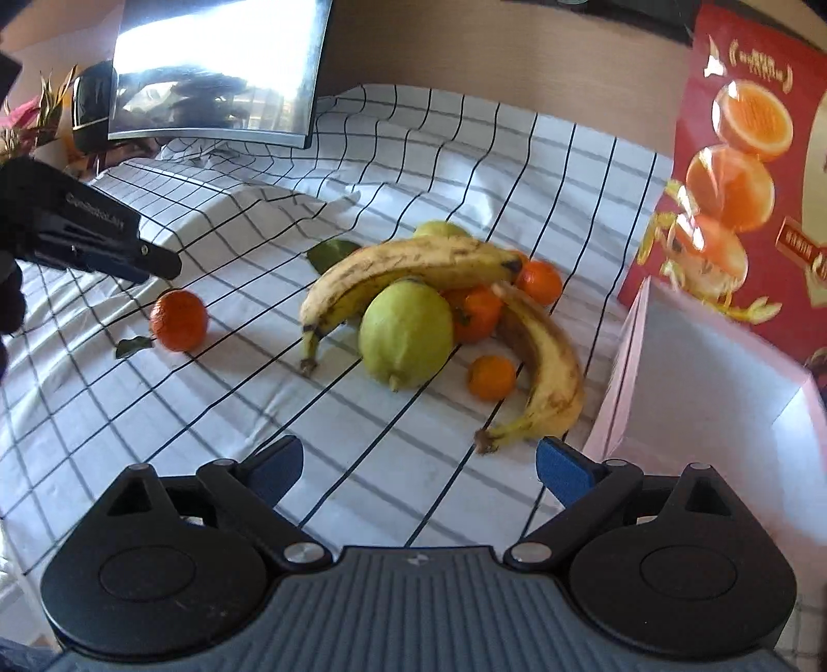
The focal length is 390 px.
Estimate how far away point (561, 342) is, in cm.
24.4
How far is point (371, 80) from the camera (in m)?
0.430
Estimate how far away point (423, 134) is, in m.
0.407
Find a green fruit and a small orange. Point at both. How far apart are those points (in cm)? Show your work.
Green fruit: pixel (406, 332), depth ≈ 21.0 cm
Small orange: pixel (179, 318), depth ≈ 22.0 cm
Gap in the image plane ≈ 15.2 cm
Depth gap = 22.0 - 21.0 = 1.0 cm
Total distance = sqrt(gap in the image plane^2 + depth gap^2) = sqrt(15.2^2 + 1.0^2) = 15.2 cm
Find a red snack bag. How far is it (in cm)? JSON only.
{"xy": [736, 232], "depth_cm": 23.0}
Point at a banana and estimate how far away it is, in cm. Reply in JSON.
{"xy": [526, 327], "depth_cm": 26.0}
